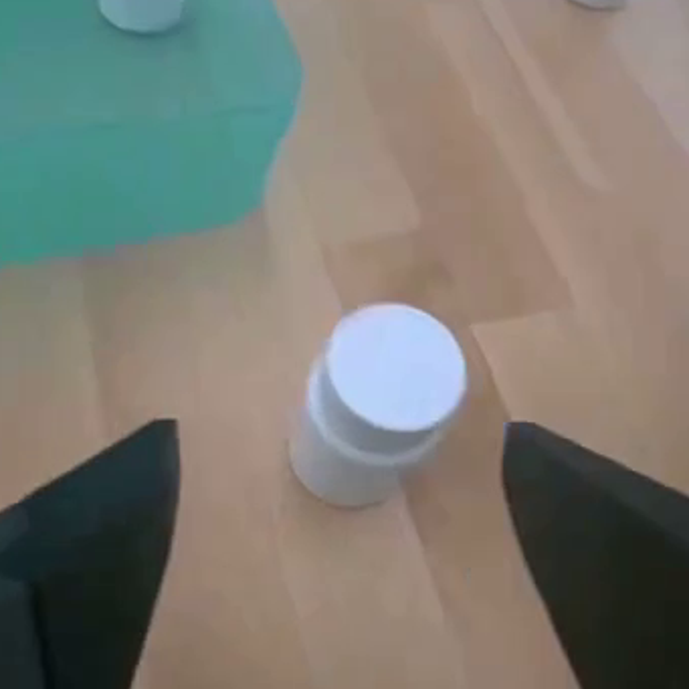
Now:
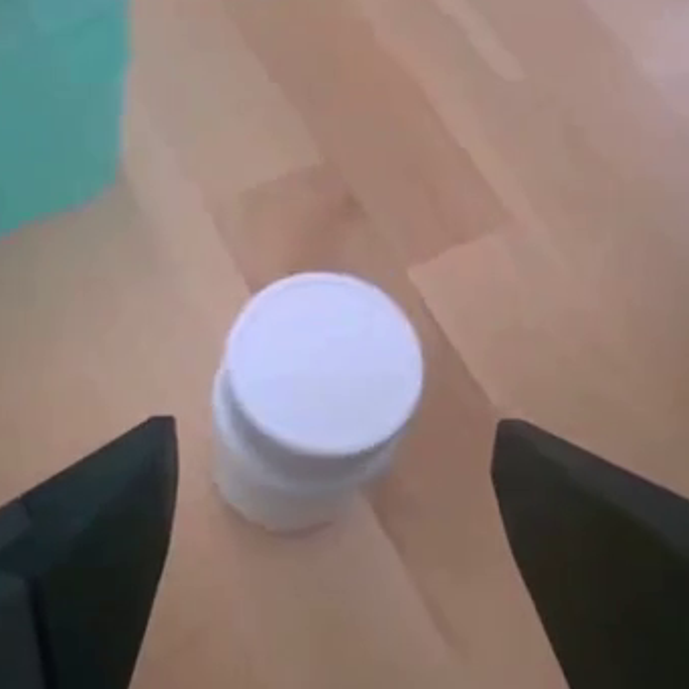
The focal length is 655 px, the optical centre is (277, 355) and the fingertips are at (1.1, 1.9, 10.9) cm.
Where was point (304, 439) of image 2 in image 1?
[370, 414]
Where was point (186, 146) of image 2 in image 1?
[315, 197]
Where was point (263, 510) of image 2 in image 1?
[322, 482]
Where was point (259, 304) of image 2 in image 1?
[357, 318]
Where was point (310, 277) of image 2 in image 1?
[395, 307]
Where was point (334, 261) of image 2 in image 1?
[416, 306]
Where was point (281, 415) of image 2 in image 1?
[359, 393]
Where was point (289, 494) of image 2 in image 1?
[349, 461]
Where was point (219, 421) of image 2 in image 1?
[310, 398]
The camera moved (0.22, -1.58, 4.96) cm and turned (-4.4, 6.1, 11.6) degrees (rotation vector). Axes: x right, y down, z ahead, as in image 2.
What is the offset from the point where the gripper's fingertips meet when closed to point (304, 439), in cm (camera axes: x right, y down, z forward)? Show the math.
Same point in image 1: (370, 414)
Lens distortion: small
Without the rotation = (370, 414) rotated by (4.4, -6.1, -11.6) degrees = (305, 351)
Parallax in y = 351 - 439 = -88 px
Pixels from centre = 351 - 355 = -4 px
Depth = (focal length × move down - pixels from centre × move ahead) / parallax = (655 × (-1.58) - (-4) × 4.96) / (-88) = (-1034.9 - (-19.84)) / (-88) = -1015.06 / (-88) = 11.5 cm
Right of the camera = (x - centre x) × depth / focal length = (304 - 277) × 11.5 / 655 = 0.5 cm
Down from the camera = (y - centre y) × depth / focal length = (439 - 355) × 11.5 / 655 = 1.5 cm
Offset = (right, down, depth) - fingertips = (0.5, 1.5, 11.5) - (1.1, 1.9, 10.9) = (-0.6, -0.4, 0.6) cm
Would closing now pinch that exact spot? maybe
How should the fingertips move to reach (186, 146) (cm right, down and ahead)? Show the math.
Same point in image 1: (315, 197)
Lens distortion: small
Without the rotation = (315, 197) rotated by (4.4, -6.1, -11.6) degrees = (207, 145)
Parallax in x = 207 - 186 = 21 px
Pixels from centre = 207 - 277 = -70 px
Depth = (focal length × move right - pixels from centre × move ahead) / parallax = (655 × 0.22 - (-70) × 4.96) / 21 = (144.1 - (-347.2)) / 21 = 491.3 / 21 = 23.4 cm
Right of the camera = (x - centre x) × depth / focal length = (186 - 277) × 23.4 / 655 = -3.3 cm
Down from the camera = (y - centre y) × depth / focal length = (146 - 355) × 23.4 / 655 = -7.5 cm
Offset = (right, down, depth) - fingertips = (-3.3, -7.5, 23.4) - (1.1, 1.9, 10.9) = (-4.4, -9.4, 12.5) cm
Would closing now pinch that exact spot? no
